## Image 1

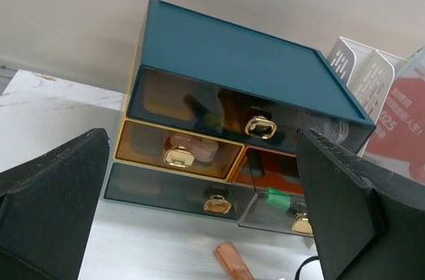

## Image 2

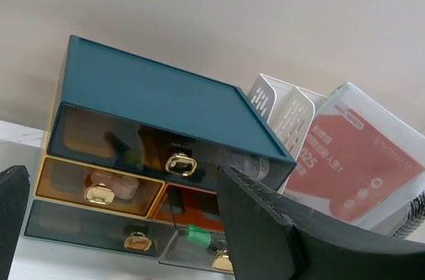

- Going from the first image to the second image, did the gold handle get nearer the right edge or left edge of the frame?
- Left edge
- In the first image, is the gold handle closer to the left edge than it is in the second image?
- No
